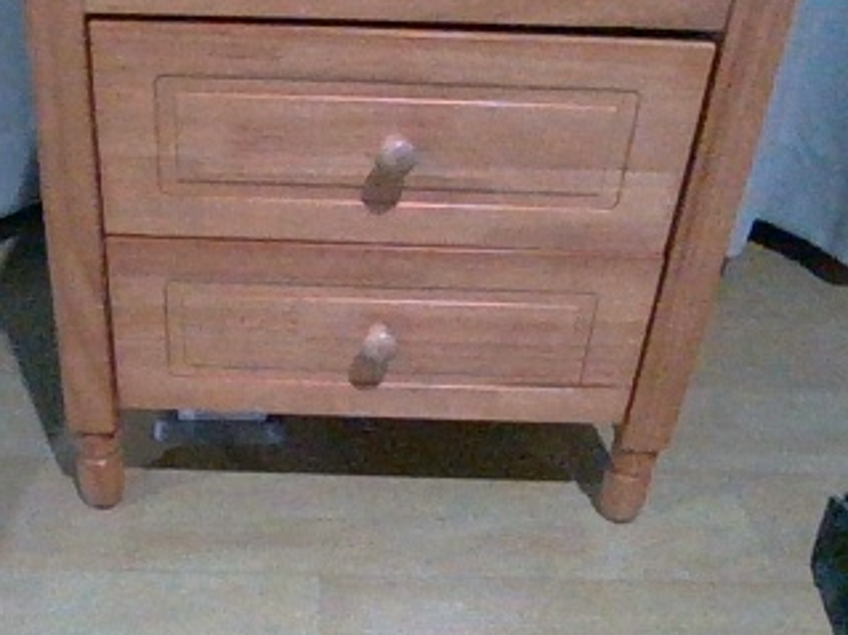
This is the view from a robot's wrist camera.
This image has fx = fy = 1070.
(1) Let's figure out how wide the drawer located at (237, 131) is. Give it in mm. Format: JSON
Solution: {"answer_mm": 135}
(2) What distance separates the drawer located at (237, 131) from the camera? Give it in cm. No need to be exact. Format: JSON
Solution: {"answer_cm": 64}
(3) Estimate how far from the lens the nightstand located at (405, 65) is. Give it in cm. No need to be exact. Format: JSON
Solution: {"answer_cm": 61}
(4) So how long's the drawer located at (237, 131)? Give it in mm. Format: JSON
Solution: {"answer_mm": 357}
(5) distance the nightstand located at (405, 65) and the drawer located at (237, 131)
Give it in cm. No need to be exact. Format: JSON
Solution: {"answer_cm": 11}
